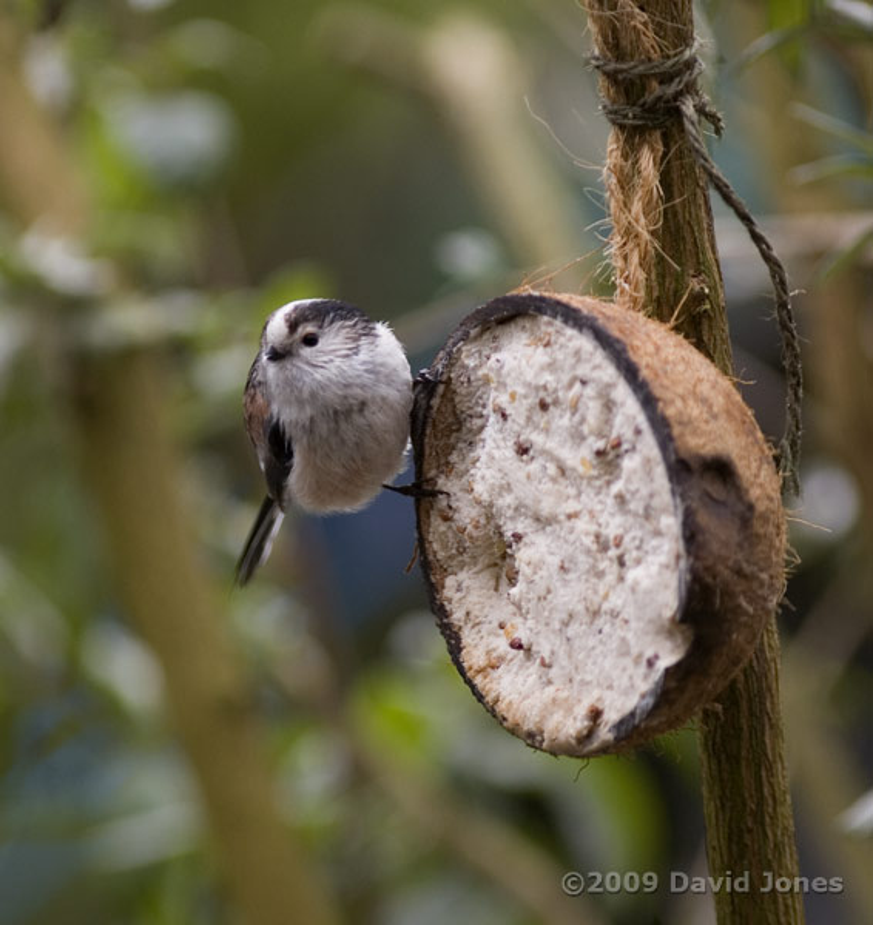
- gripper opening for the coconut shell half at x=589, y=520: 10 cm.
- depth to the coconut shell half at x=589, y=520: 39 cm.
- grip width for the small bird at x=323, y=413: 4 cm.
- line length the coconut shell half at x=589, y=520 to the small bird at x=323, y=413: 12 cm.
